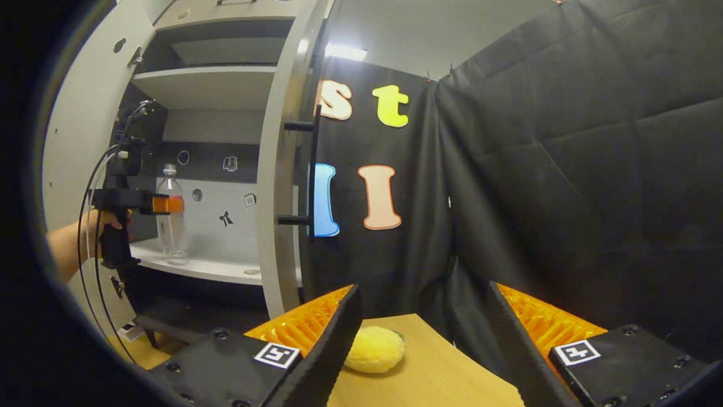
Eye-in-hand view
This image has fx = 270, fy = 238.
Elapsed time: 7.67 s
Do you think the spot at (430, 162) or the spot at (208, 187) is closer to the camera? Answer in a sentence. -> In the depth comparison of the spot at (430, 162) and the spot at (208, 187), the closer one is the spot at (208, 187).
Between the spot at (239, 252) and the point near (375, 348), which is at greater depth? Answer in a sentence. -> Between the spot at (239, 252) and the point near (375, 348), the greater distance from the camera belongs to the spot at (239, 252).
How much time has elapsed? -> 7.67 seconds
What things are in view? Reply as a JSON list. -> ["cabinet with shelves", "clear plastic bottle", "black and orange grippers", "hand", "fuzzy yellow object", "letter-shaped cutouts", "black curtain", "dark handles", "cables"]
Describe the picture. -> A gripper with orange fingers faces a fuzzy yellow object on a tan surface, while on the left a hand-held gripper reaches toward a clear bottle on a shelf, with black sheeting and colorful letter cutouts behind.
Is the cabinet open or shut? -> The cabinet is open.
